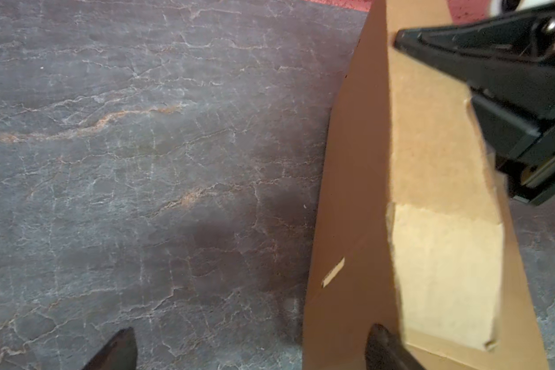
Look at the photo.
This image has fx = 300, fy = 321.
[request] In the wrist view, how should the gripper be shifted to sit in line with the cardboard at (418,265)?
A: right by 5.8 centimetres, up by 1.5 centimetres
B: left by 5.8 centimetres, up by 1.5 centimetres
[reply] A
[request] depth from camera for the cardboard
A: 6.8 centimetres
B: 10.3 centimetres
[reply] B
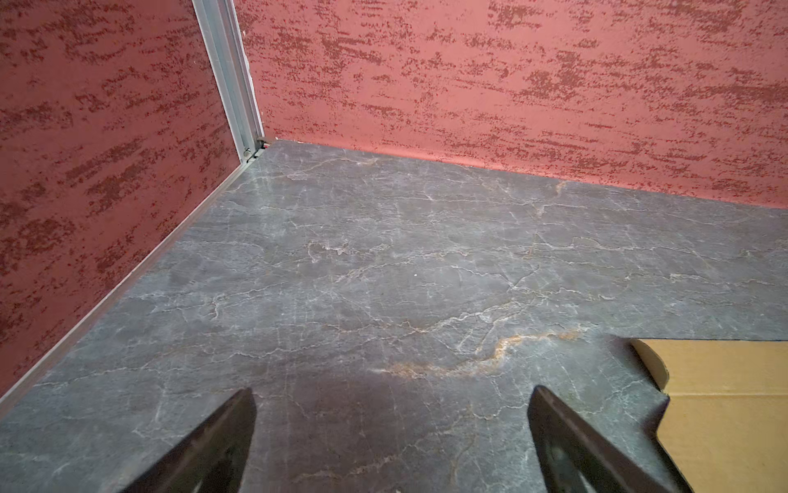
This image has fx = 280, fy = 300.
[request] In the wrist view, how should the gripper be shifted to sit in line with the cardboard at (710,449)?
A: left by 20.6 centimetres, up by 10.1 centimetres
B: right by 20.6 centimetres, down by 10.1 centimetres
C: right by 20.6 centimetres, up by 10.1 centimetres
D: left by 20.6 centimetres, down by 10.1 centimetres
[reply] B
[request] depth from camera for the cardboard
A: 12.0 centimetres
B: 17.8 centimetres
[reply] B
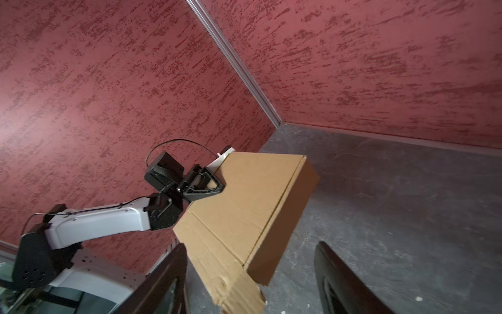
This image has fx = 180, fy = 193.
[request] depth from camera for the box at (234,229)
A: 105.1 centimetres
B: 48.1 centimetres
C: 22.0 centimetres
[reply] C
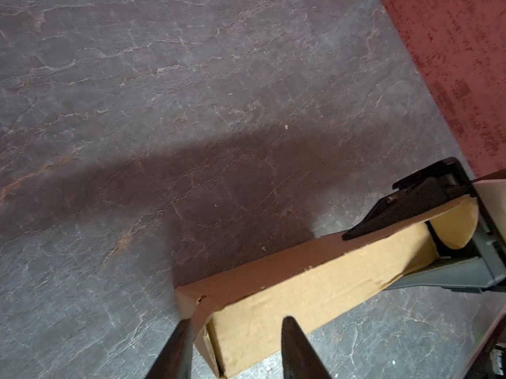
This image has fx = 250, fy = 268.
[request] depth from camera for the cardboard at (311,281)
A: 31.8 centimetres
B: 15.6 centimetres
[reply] B
